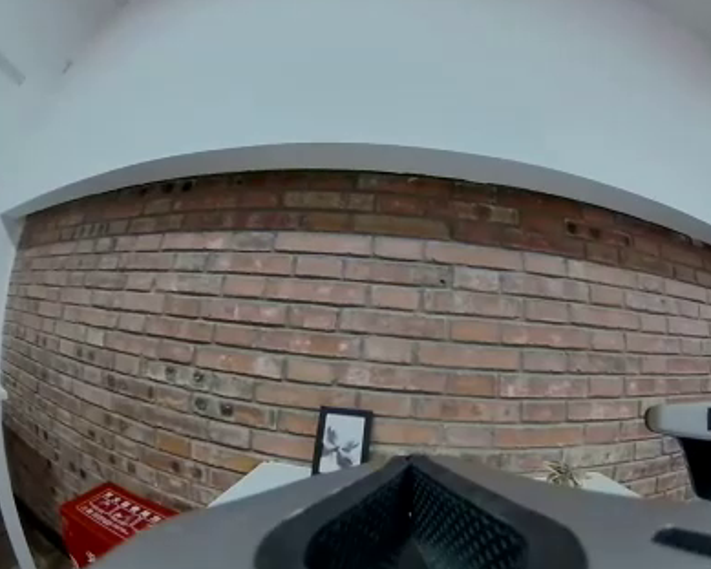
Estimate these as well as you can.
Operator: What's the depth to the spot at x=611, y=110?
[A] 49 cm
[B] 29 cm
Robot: A
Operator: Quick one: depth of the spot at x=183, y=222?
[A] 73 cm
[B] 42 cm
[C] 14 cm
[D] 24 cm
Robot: A
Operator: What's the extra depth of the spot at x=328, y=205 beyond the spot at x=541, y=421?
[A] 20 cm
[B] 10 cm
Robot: A
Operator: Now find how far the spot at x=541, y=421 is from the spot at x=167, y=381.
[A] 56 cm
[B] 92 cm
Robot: B
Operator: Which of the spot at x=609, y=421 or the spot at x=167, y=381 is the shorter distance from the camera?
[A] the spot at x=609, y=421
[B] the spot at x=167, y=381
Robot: A
